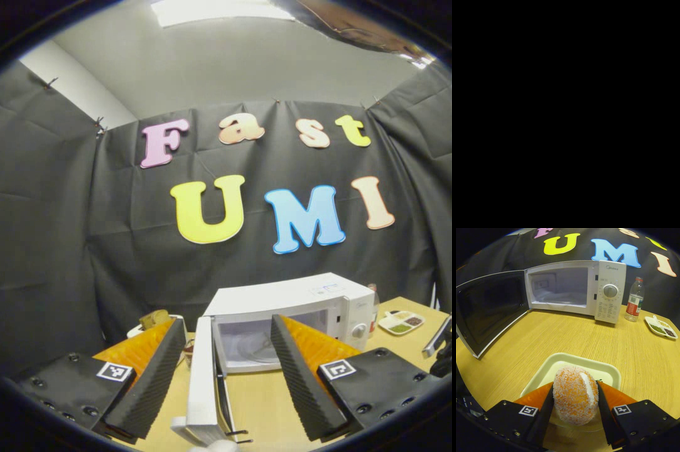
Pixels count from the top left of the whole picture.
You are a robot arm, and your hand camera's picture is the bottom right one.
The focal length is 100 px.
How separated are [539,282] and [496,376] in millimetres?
427

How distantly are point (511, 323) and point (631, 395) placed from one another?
43.7 centimetres

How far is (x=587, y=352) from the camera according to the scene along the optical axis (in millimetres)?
228

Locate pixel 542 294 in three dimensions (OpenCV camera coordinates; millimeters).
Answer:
(-120, -232, 395)

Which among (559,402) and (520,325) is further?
(520,325)

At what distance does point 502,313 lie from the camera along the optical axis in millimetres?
290

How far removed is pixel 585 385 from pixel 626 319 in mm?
380

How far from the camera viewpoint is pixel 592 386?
0.333 ft

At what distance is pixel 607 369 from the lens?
17.3 centimetres

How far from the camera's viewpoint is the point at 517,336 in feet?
0.943

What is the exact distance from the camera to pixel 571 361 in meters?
0.202

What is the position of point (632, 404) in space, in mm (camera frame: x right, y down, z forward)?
(56, 65, 55)

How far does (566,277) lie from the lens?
0.310 meters

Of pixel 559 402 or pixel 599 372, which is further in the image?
pixel 599 372

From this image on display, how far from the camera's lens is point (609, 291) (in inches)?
9.09

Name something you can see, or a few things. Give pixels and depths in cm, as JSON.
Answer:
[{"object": "table", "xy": [624, 352], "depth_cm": 21.9}, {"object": "food", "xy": [576, 394], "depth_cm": 9.3}, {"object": "microwave", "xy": [574, 288], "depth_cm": 33.9}]

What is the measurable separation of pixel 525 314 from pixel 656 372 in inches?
21.24

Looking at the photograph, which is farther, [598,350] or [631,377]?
[598,350]
